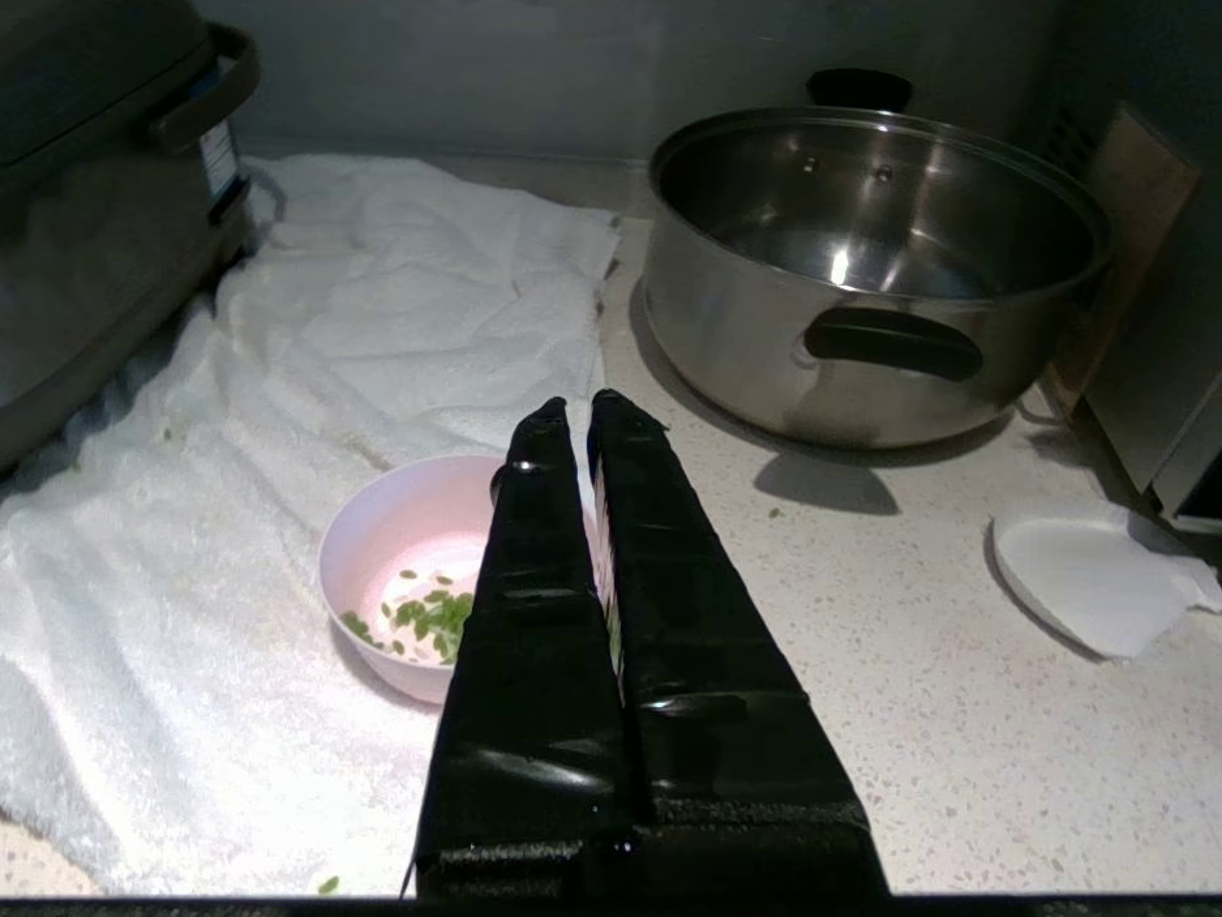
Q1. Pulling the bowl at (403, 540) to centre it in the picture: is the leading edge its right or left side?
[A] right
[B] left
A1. A

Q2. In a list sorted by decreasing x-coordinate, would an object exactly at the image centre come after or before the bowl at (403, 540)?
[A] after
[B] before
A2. B

